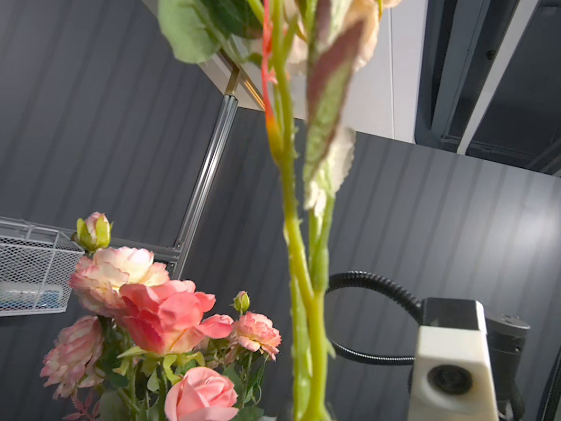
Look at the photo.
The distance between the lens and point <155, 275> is 29.7 cm.
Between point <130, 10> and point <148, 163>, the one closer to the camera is point <130, 10>.
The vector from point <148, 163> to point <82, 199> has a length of 17.8 cm.
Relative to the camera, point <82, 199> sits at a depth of 71.0 cm.
